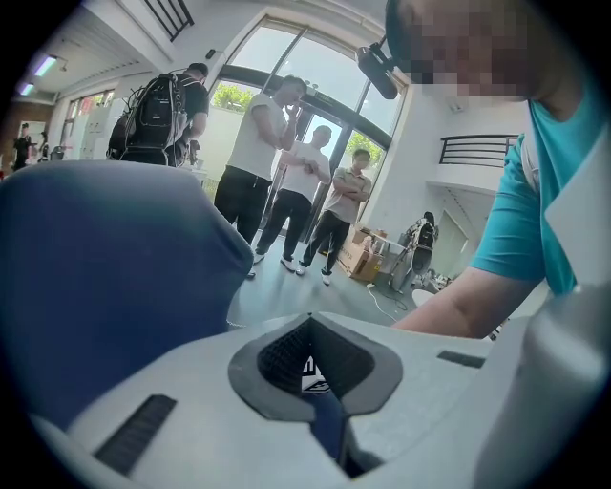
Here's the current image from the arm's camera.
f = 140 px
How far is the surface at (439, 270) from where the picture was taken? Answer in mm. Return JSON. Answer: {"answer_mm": 4148}
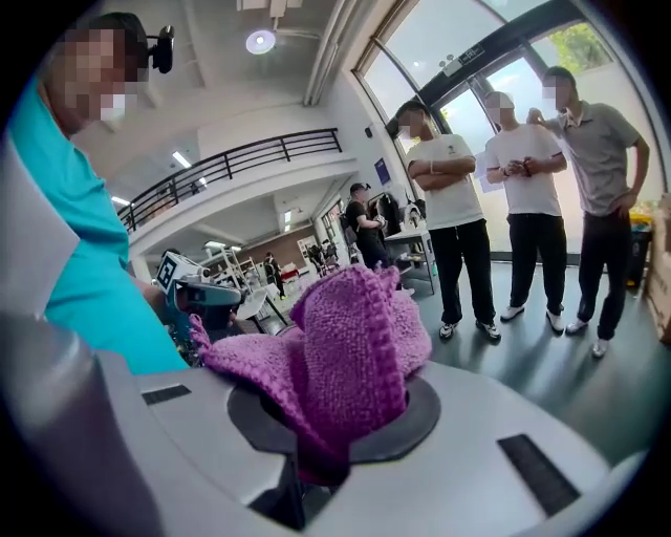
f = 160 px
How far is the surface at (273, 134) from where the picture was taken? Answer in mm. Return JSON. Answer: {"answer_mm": 2951}
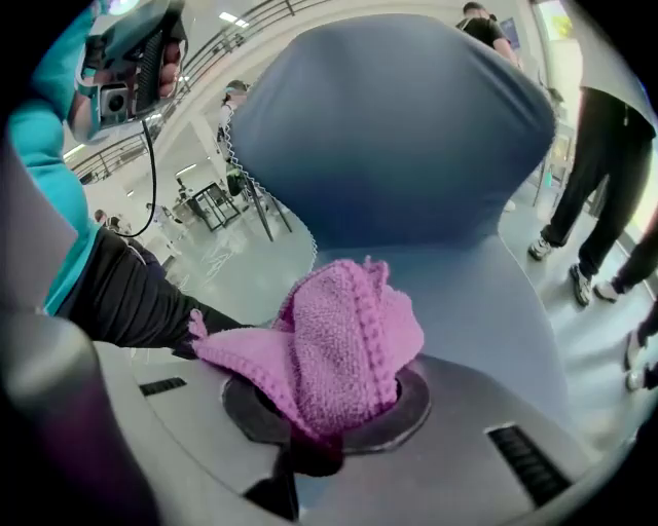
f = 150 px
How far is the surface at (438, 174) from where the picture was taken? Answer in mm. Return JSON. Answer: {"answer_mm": 180}
